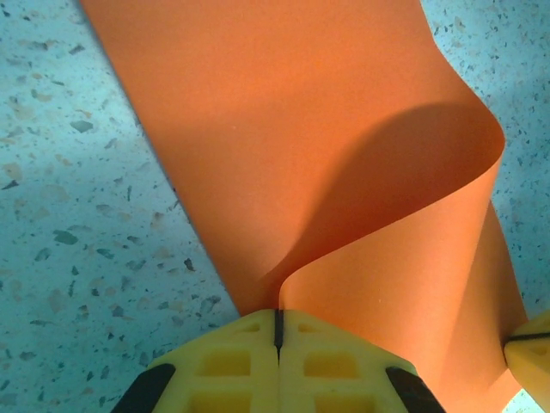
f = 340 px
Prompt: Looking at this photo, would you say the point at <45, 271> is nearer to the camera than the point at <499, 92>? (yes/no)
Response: Yes.

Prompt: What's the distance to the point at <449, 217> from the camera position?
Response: Approximately 108 millimetres.

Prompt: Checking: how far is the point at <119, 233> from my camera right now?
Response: Approximately 82 millimetres.

